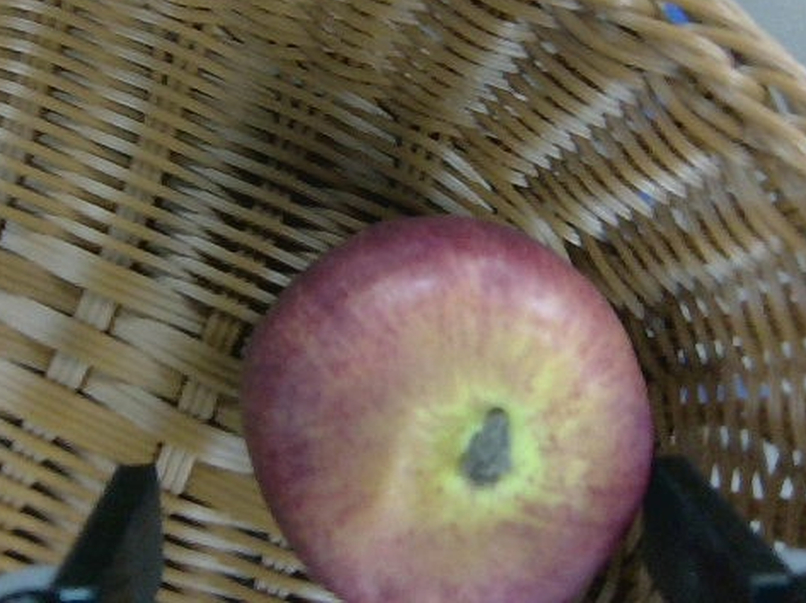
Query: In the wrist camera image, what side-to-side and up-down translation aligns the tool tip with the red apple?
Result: 0.7 cm right and 2.2 cm up
